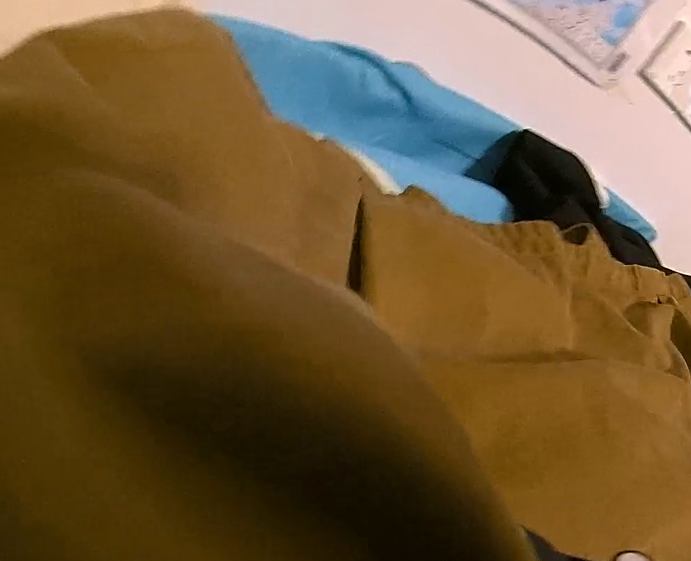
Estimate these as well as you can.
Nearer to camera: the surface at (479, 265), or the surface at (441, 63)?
It's the surface at (479, 265).
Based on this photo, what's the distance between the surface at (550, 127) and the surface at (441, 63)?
Roughly 0.139 meters.
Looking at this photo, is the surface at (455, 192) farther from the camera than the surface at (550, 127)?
no
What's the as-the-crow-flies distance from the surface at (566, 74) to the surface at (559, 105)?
Somewhere around 0.037 meters.
